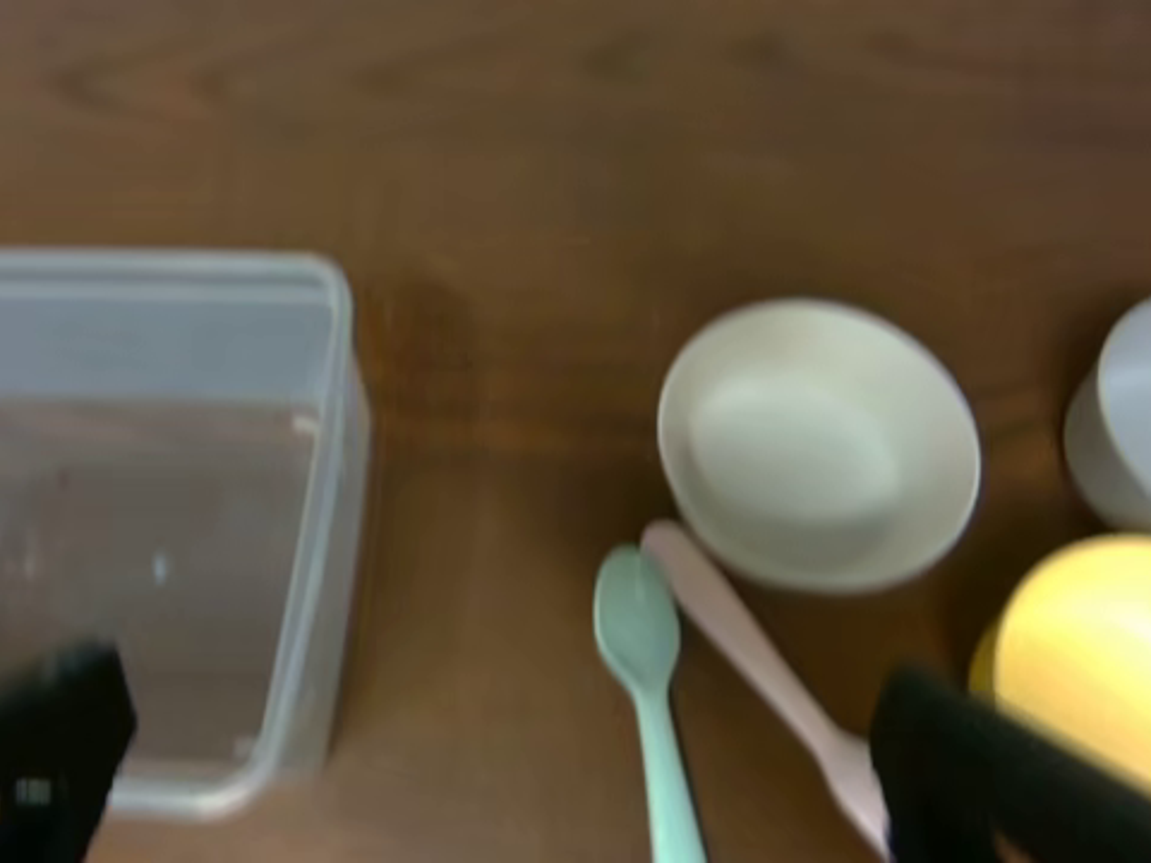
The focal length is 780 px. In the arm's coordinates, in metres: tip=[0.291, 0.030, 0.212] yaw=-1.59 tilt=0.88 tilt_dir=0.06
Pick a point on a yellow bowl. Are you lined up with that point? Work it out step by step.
Yellow bowl: pixel (1135, 677)
Going straight down, the gripper lands at: (541, 773)
Gap right in the picture ≈ 0.224 m
Gap up in the picture ≈ 0.034 m
Picture right, in the arm's axes = (cos(yaw), sin(yaw)) = (cos(-1.59), sin(-1.59)) = (-0.019, -1.000)
Picture up, in the arm's axes = (-sin(yaw), cos(yaw)) = (1.000, -0.019)
Move = gap right × picture right + gap up × picture up = 0.224 × (-0.019, -1.000) + 0.034 × (1.000, -0.019) = (0.030, -0.225) m
Goal = tip + move = (0.291, 0.030) + (0.030, -0.225) = (0.321, -0.195) m
Distance to move = √(0.030² + (-0.225)²) = 0.227 m
Lined up (within 0.02 m)? 0.227 ≥ 0.02, so no
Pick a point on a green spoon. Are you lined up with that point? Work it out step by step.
Green spoon: pixel (641, 684)
Going straight down, the gripper lands at: (541, 773)
Gap right in the picture ≈ 0.039 m
Gap up in the picture ≈ 0.032 m
Picture right, in the arm's axes = (cos(yaw), sin(yaw)) = (cos(-1.59), sin(-1.59)) = (-0.019, -1.000)
Picture up, in the arm's axes = (-sin(yaw), cos(yaw)) = (1.000, -0.019)
Move = gap right × picture right + gap up × picture up = 0.039 × (-0.019, -1.000) + 0.032 × (1.000, -0.019) = (0.031, -0.040) m
Goal = tip + move = (0.291, 0.030) + (0.031, -0.040) = (0.322, -0.010) m
Distance to move = √(0.031² + (-0.040)²) = 0.051 m
Lined up (within 0.02 m)? 0.051 ≥ 0.02, so no
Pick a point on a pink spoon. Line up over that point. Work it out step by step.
Pink spoon: pixel (763, 684)
Going straight down, the gripper lands at: (541, 773)
Gap right in the picture ≈ 0.086 m
Gap up in the picture ≈ 0.033 m
Picture right, in the arm's axes = (cos(yaw), sin(yaw)) = (cos(-1.59), sin(-1.59)) = (-0.019, -1.000)
Picture up, in the arm's axes = (-sin(yaw), cos(yaw)) = (1.000, -0.019)
Move = gap right × picture right + gap up × picture up = 0.086 × (-0.019, -1.000) + 0.033 × (1.000, -0.019) = (0.031, -0.087) m
Goal = tip + move = (0.291, 0.030) + (0.031, -0.087) = (0.322, -0.057) m
Distance to move = √(0.031² + (-0.087)²) = 0.092 m
Lined up to begin with (within 0.02 m)? 0.092 ≥ 0.02, so no
